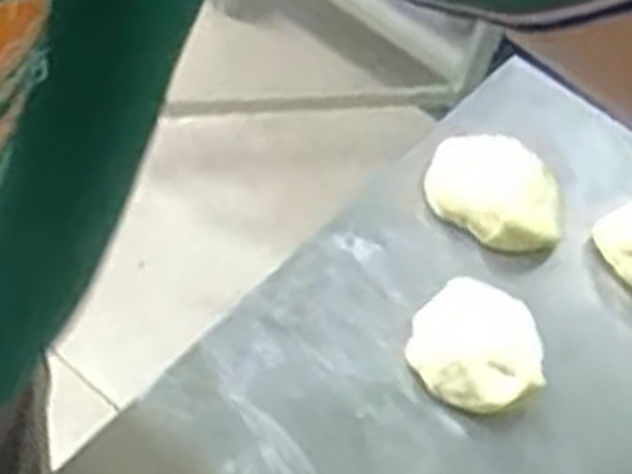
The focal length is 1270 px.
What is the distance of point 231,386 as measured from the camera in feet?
1.999

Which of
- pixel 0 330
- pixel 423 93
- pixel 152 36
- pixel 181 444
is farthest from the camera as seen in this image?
pixel 423 93

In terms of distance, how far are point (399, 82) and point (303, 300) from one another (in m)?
1.134

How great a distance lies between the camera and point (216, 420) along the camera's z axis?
59.6 centimetres

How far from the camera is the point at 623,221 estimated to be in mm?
685

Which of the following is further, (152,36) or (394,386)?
(394,386)

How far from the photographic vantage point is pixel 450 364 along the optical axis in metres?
0.615

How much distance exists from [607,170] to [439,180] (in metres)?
0.094

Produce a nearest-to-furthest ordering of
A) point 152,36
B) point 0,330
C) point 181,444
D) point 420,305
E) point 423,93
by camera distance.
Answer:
point 152,36 → point 0,330 → point 181,444 → point 420,305 → point 423,93

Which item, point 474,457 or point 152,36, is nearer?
point 152,36

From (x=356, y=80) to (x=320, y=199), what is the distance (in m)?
0.172

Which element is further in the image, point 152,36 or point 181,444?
point 181,444

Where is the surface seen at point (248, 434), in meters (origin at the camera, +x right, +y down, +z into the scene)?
(-0.032, 0.093, 0.598)

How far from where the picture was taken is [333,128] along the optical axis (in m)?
1.747

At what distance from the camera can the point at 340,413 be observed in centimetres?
61.6

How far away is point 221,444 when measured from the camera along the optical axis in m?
0.590

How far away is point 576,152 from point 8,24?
1.733 ft

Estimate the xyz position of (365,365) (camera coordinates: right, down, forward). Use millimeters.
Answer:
(24, 64, 637)

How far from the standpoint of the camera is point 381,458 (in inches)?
23.99

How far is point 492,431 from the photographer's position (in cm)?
64.1

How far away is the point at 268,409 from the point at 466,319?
10.5 centimetres

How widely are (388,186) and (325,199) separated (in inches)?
40.20

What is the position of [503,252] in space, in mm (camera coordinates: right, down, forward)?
(97, 8, 676)
